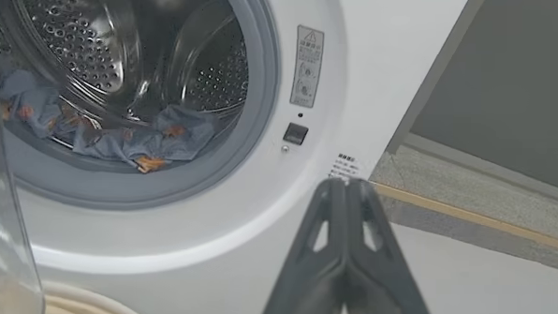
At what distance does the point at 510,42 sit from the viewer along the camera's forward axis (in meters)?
1.379

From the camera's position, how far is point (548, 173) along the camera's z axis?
164.5 centimetres

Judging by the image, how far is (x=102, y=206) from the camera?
1.793 ft

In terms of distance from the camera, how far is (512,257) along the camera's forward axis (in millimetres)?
1421

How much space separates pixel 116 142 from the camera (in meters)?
0.592

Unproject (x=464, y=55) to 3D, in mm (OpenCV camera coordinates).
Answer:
(599, -327, 1411)

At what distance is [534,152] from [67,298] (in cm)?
158.0

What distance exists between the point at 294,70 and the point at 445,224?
109.7 cm

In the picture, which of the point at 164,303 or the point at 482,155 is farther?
the point at 482,155

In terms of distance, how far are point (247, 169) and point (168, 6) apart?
0.389 metres

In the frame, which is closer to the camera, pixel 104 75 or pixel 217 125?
pixel 217 125

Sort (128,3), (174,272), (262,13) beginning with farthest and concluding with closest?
(128,3) > (174,272) > (262,13)

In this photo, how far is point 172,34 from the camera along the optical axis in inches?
31.49

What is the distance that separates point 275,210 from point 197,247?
0.355 feet

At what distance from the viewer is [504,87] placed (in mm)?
1465

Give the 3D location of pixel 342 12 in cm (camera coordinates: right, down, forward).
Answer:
(5.7, -13.3, 41.8)

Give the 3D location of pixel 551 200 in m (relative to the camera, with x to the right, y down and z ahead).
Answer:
(1.036, 0.171, 1.617)

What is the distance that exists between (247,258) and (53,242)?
216 millimetres

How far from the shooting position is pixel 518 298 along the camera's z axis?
1.245m

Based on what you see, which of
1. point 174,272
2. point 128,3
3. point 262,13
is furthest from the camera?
point 128,3

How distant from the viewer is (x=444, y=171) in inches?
59.62

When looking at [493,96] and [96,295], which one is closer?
[96,295]

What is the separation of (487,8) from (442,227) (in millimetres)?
700
